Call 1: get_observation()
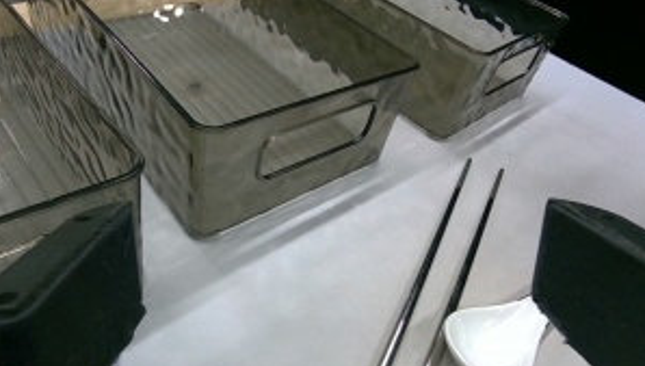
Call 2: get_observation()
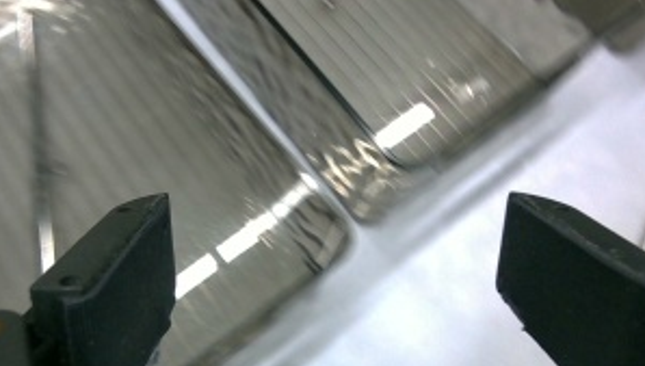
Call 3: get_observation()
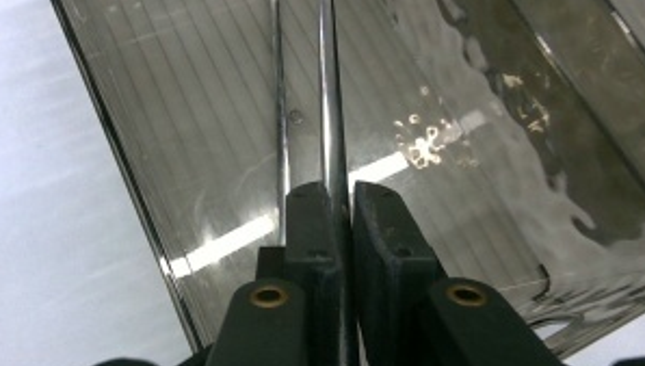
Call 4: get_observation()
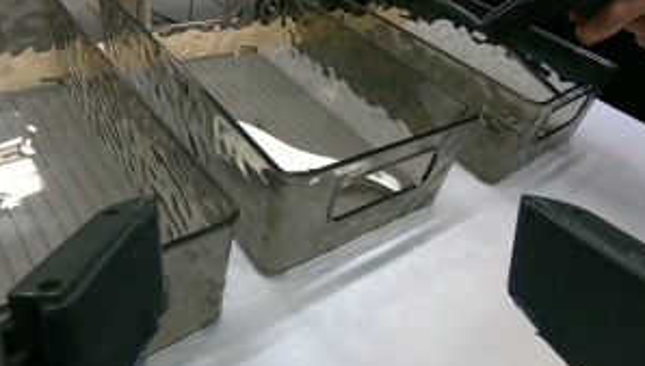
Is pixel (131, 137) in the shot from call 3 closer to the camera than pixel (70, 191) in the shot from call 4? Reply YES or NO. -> YES
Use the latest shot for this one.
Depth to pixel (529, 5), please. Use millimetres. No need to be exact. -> 370mm
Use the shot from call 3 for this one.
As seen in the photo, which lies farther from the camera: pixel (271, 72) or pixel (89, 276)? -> pixel (271, 72)
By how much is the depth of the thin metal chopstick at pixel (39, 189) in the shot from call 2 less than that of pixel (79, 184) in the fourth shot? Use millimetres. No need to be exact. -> 52mm
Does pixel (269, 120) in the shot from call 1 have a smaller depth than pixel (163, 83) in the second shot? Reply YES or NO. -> YES
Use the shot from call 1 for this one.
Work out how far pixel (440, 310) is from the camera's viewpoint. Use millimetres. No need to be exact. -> 251mm
